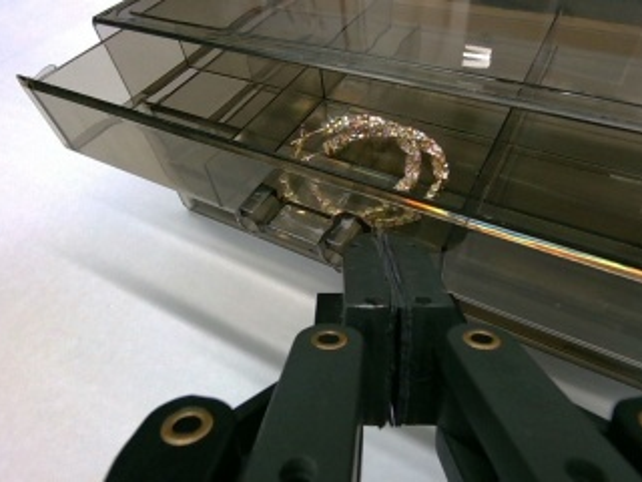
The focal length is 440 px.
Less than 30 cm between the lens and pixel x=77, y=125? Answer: Yes.
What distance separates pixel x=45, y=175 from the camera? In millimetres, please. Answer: It's about 281 mm away.
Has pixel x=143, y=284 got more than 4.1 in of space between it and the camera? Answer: Yes.
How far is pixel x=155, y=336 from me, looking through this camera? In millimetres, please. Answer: Close to 197 mm.
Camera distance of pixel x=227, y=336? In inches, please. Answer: 7.6 in from the camera.
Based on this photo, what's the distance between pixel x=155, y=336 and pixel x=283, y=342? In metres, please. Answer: The distance is about 0.059 m.
